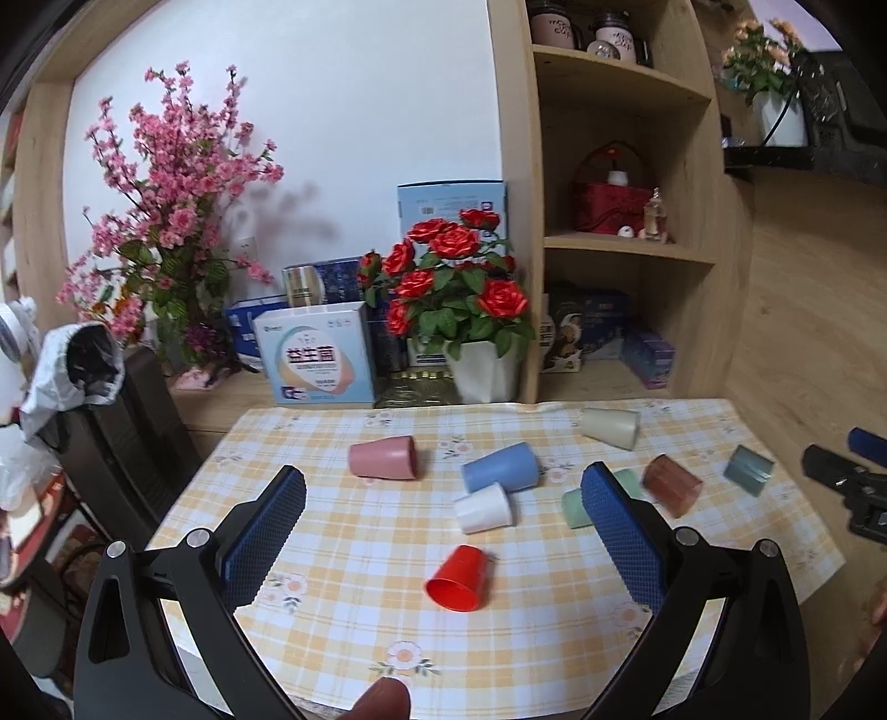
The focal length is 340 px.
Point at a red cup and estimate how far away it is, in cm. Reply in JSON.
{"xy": [469, 566], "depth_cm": 33.6}
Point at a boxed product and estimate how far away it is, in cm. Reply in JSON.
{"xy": [315, 356], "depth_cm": 75.5}
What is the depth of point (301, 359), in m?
0.759
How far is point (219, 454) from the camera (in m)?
0.590
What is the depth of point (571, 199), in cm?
75.0
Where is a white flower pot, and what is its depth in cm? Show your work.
Location: (482, 376)
Endpoints: (452, 374), (517, 369)
Apparent size = √((517 - 452)² + (374 - 369)²) = 65 px
Real size ≈ 13.5 cm
Distance from the camera = focal length · real size / apparent size = 340 · 13.5 / 65 = 70.6 cm
